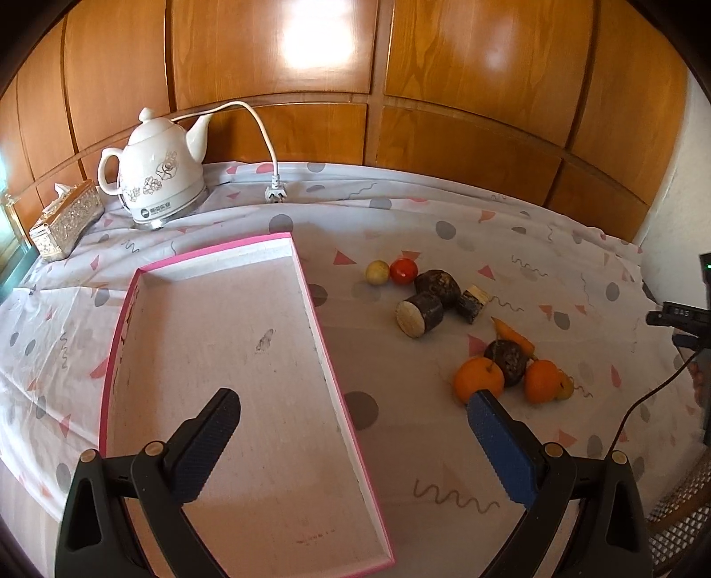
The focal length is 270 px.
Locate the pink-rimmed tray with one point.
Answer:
[327,351]

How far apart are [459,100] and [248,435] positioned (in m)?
0.522

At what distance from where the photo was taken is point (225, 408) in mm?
92

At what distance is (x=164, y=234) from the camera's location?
1.010ft

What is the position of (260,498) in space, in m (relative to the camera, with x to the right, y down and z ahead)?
(-0.060, 0.122, 0.139)

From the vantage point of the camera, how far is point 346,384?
0.671 feet

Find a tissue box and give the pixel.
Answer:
(65, 220)

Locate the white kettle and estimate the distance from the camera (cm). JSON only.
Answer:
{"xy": [158, 178], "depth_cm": 29.1}

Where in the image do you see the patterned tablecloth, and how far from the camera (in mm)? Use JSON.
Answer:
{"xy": [445, 222], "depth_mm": 357}

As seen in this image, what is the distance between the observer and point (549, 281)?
0.322 metres

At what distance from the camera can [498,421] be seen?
0.079 metres

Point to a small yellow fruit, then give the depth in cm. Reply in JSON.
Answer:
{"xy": [377, 271], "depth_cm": 26.7}

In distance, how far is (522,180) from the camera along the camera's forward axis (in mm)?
416

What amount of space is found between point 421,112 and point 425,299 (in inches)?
13.52

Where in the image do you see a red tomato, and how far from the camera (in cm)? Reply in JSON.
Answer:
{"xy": [403, 270], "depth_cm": 27.2}

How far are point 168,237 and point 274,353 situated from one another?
9.75 inches

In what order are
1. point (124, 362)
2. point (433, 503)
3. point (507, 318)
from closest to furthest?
point (433, 503) → point (124, 362) → point (507, 318)

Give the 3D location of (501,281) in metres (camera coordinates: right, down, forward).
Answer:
(0.189, -0.037, 0.311)

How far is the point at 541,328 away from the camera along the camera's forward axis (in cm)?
26.3

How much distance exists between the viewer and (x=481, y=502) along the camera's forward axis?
0.144 metres

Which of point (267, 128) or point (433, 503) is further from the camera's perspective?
point (267, 128)

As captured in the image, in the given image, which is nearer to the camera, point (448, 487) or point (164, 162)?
point (448, 487)

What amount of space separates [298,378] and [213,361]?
0.074m
